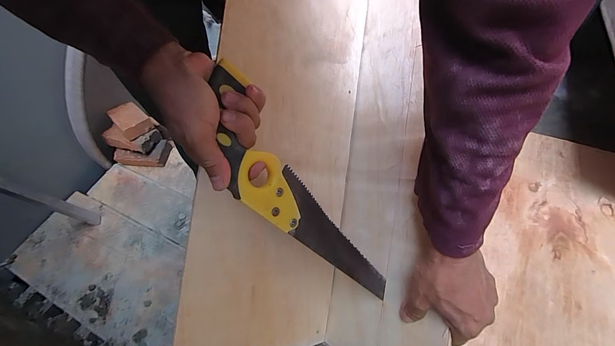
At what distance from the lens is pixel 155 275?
847mm

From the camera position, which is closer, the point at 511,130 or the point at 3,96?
the point at 511,130

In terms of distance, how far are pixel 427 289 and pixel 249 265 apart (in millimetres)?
220

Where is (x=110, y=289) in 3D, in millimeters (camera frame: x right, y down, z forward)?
(-561, 332, 823)

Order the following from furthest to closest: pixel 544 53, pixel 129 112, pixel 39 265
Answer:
pixel 129 112, pixel 39 265, pixel 544 53

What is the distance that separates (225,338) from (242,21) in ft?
1.328

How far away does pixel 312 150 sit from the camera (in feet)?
1.486

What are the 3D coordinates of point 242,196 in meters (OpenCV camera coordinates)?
(-0.063, 0.023, 0.282)

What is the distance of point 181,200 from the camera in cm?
98.4

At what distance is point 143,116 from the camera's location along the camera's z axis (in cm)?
102.7

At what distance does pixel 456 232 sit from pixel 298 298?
10.65 inches

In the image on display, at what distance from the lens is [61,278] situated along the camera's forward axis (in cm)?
84.2

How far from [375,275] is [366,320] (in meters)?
0.079

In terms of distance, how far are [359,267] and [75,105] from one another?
1.022m

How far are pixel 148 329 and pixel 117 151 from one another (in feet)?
2.086

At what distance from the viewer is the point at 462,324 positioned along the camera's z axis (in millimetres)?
293

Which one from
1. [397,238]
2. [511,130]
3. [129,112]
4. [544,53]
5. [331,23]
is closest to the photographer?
[544,53]

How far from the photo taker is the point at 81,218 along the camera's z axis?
3.060 ft

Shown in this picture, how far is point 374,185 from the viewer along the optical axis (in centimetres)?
44.9

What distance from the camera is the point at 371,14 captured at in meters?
0.510

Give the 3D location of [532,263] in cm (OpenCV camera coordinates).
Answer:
(55.7, 22.4, 71.4)

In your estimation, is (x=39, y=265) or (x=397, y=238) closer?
(x=397, y=238)
